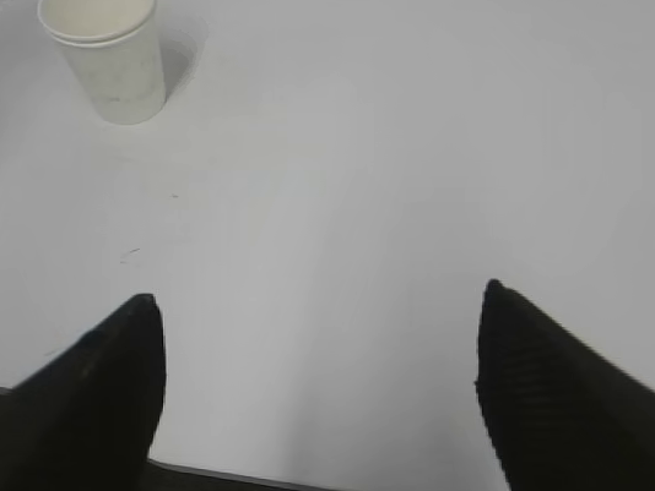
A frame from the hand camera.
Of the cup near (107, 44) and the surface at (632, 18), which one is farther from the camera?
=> the surface at (632, 18)
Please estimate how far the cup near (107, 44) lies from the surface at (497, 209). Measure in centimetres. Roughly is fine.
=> 27 cm
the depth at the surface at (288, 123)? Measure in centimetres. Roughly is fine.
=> 44 cm
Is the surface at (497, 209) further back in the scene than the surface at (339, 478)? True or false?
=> true
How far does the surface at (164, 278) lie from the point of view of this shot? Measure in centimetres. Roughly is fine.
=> 37 cm
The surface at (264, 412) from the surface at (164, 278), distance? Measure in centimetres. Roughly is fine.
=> 10 cm
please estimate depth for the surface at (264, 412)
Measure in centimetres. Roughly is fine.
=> 33 cm
